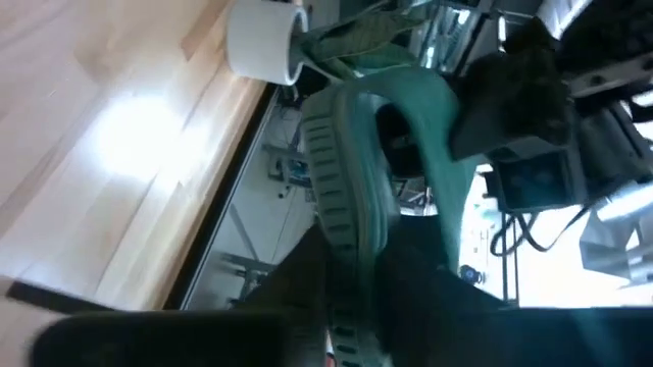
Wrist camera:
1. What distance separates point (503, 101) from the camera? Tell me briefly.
6.9 inches or so.
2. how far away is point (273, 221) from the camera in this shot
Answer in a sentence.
That's 178.4 inches.
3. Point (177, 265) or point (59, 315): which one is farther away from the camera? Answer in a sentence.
The more distant is point (177, 265).
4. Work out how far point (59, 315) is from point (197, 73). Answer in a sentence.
It comes to 9.5 inches.
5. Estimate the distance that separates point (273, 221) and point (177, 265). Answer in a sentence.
It comes to 165.2 inches.
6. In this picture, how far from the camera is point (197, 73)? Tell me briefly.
13.6 inches or so.
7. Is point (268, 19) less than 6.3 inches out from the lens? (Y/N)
N
